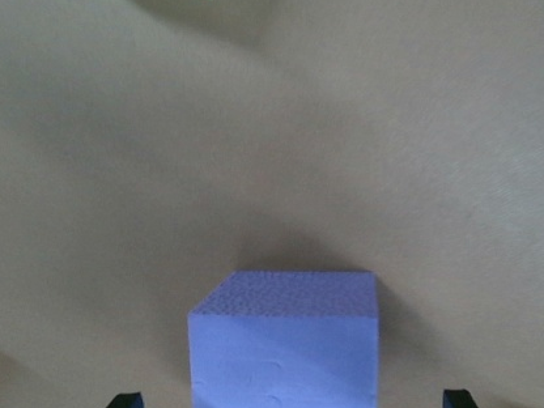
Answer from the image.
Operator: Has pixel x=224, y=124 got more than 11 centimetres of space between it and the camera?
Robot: yes
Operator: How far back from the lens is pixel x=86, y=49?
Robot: around 21.8 centimetres
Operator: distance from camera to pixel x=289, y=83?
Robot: around 20.6 centimetres
